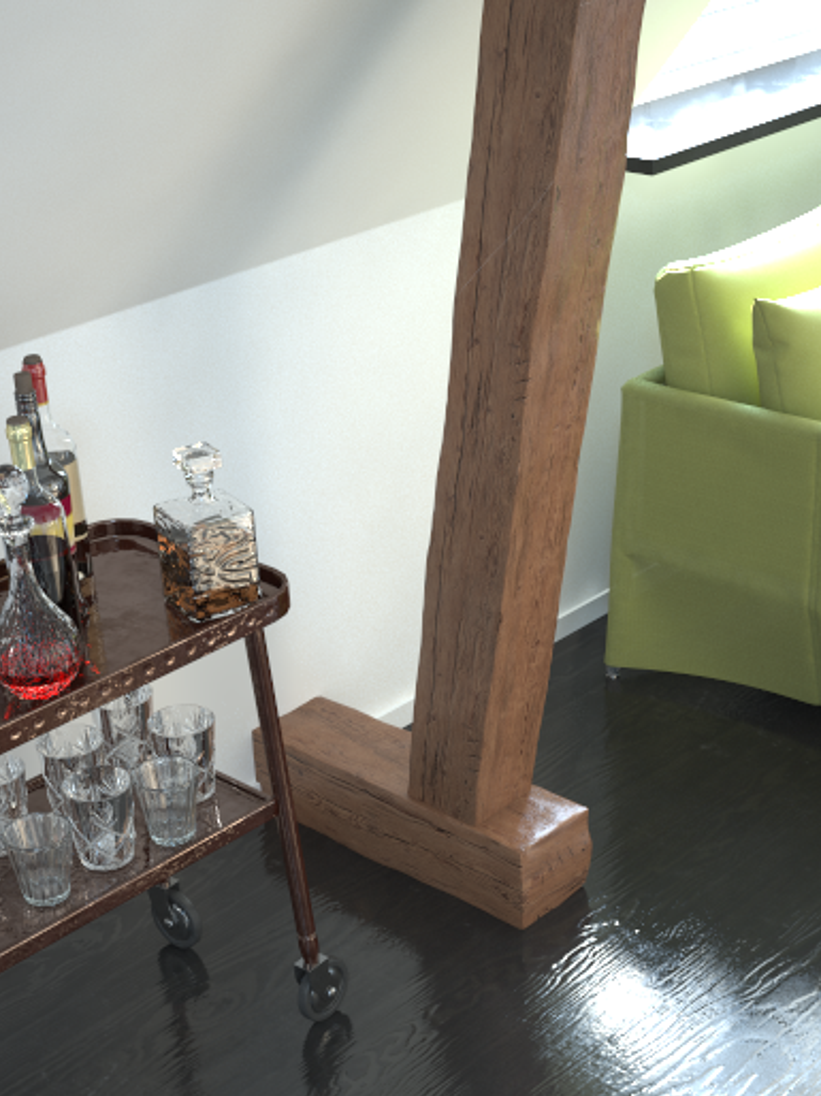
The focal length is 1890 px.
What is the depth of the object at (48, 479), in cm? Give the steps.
Endpoints: (25, 367), (86, 617)
Actual size ≈ 32.8 cm
Size in pixels = √((86 − 25)² + (617 − 367)²) = 257 px
Distance = focal length × actual size ÷ size in pixels = 1890 × 32.8 ÷ 257 = 241.2 cm
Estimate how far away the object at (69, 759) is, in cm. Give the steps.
Endpoints: (39, 736), (56, 805)
Actual size ≈ 9.8 cm
Size in pixels = √((56 − 39)² + (805 − 736)²) = 71 px
Distance = focal length × actual size ÷ size in pixels = 1890 × 9.8 ÷ 71 = 260.9 cm
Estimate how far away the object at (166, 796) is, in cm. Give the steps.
Endpoints: (165, 755), (165, 849)
Actual size ≈ 12.8 cm
Size in pixels = 849 − 755 = 94 px
Distance = focal length × actual size ÷ size in pixels = 1890 × 12.8 ÷ 94 = 257.4 cm
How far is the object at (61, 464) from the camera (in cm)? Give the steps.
Endpoints: (27, 355), (94, 591)
Actual size ≈ 32.9 cm
Size in pixels = √((94 − 27)² + (591 − 355)²) = 245 px
Distance = focal length × actual size ÷ size in pixels = 1890 × 32.9 ÷ 245 = 253.8 cm
